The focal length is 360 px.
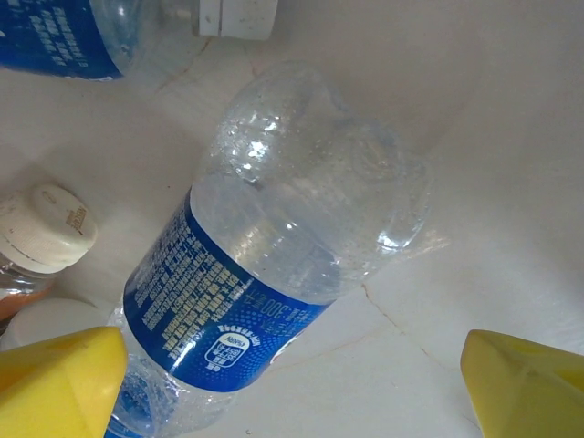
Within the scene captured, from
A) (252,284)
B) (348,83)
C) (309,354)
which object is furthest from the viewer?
(309,354)

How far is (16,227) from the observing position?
120 mm

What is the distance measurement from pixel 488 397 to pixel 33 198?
15.2cm

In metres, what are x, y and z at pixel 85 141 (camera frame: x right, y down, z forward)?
(-0.081, -0.031, 0.141)

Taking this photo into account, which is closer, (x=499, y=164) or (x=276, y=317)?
(x=276, y=317)

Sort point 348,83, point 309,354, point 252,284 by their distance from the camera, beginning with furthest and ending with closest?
point 309,354
point 348,83
point 252,284

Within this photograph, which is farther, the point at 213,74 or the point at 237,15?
the point at 213,74

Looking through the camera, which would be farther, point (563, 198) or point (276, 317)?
point (563, 198)

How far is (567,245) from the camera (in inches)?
5.41

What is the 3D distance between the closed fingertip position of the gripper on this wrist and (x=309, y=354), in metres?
0.07

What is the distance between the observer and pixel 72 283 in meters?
0.16

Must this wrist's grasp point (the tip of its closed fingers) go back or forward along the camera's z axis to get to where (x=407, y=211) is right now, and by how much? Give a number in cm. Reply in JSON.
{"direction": "forward", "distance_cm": 4.5}

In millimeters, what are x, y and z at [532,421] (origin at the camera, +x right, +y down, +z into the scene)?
(47, 40, 70)

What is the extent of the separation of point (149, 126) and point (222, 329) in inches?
3.39

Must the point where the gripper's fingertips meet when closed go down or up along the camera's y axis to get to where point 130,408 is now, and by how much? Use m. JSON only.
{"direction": "down", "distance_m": 0.035}

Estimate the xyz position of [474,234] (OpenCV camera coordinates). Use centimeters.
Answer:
(7.2, 0.6, 13.9)

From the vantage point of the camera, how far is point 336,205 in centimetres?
8.9

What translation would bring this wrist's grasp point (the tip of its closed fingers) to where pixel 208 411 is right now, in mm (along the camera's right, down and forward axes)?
(-28, 30, 24)

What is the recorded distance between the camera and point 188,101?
0.13 meters

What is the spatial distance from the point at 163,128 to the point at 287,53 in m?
0.05

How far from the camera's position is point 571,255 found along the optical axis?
0.455ft

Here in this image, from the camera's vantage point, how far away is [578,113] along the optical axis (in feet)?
0.41

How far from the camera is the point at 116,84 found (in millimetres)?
133

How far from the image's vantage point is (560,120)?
0.410ft

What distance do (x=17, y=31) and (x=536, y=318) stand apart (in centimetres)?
19.5

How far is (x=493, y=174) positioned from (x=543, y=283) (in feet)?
0.17

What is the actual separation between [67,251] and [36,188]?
2.7 cm
